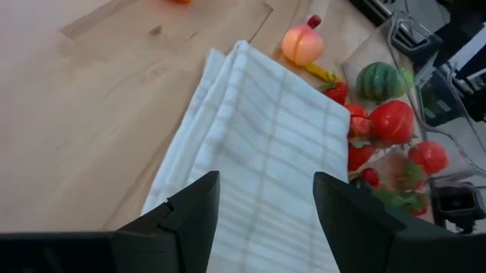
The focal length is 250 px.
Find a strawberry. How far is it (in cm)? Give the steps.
Pixel: (360, 150)
Endpoints: (360, 166), (361, 142)
Size in pixels = sqrt((361 - 360)^2 + (166 - 142)^2) = 24 px
Physical size ≈ 2.9 cm
Distance from the camera = focal length * physical size / size in pixels = 250 * 2.9 / 24 = 30.2 cm
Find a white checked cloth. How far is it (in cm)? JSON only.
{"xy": [262, 132], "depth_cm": 22.7}
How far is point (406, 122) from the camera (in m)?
0.32
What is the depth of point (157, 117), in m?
0.21
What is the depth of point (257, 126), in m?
0.23
